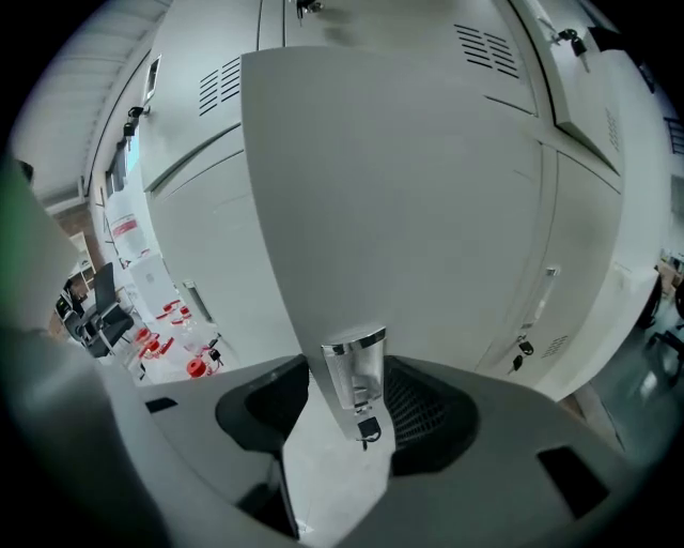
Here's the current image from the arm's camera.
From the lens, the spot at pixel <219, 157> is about 13.3 centimetres away.
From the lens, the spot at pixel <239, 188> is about 15.0 centimetres away.
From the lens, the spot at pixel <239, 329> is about 25.9 centimetres away.
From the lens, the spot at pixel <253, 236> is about 17.5 centimetres away.
